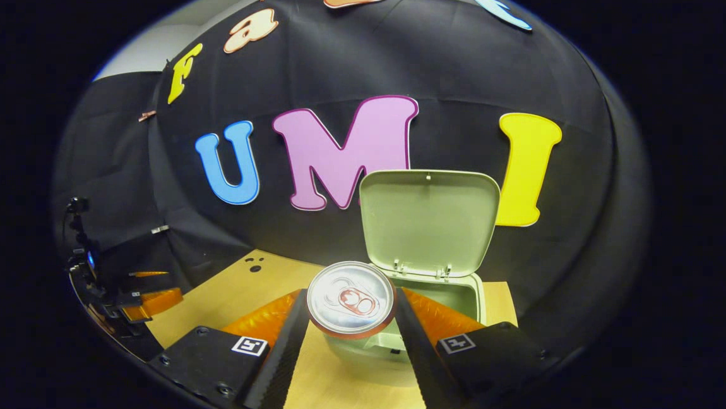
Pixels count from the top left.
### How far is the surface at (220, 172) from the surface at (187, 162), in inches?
8.3

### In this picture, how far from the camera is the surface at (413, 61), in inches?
11.4

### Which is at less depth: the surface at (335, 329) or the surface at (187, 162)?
surface at (335, 329)

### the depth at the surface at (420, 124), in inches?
13.7

